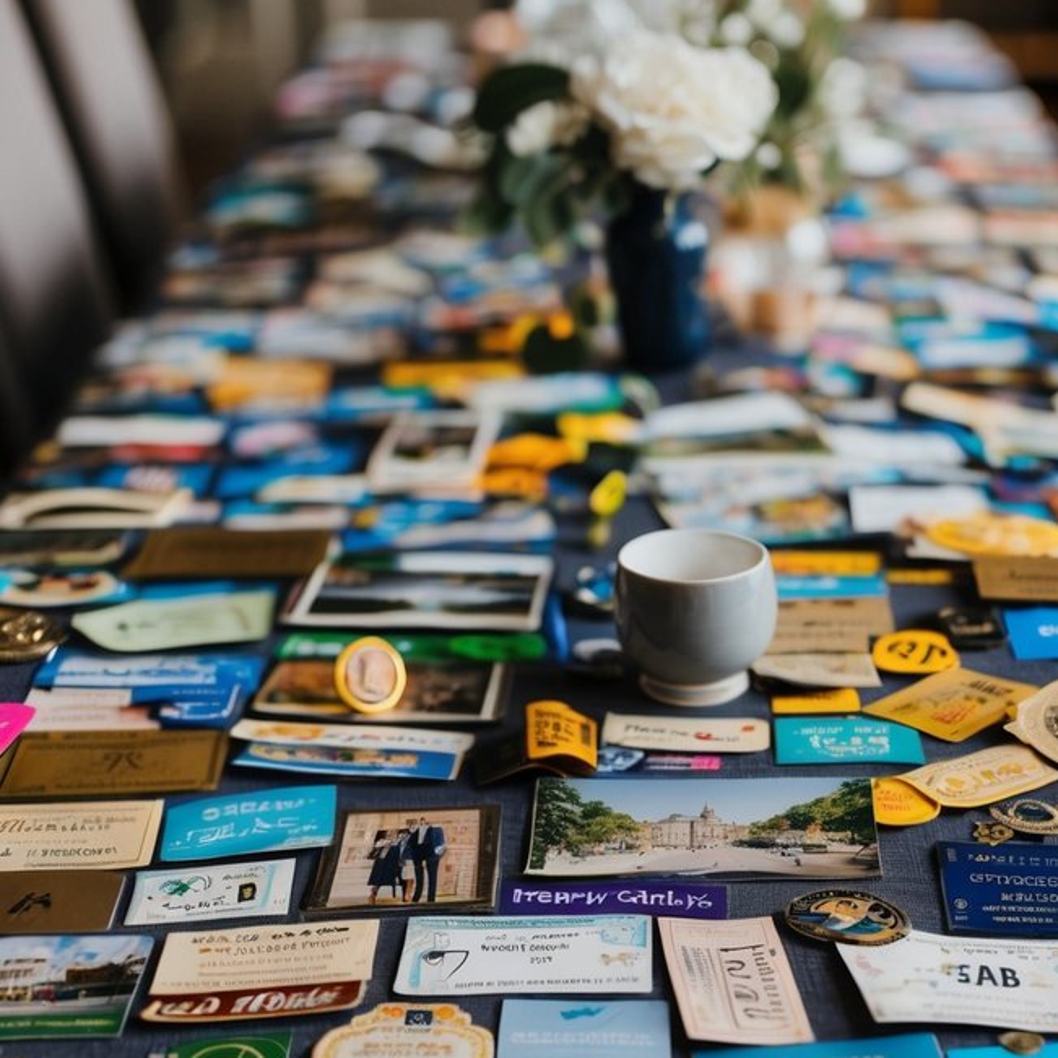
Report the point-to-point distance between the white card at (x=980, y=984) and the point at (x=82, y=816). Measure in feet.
1.3

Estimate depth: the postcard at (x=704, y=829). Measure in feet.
4.1

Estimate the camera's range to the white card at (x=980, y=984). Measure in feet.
3.7

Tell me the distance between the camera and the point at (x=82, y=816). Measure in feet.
4.1

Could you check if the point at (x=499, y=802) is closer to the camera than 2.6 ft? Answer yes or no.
No

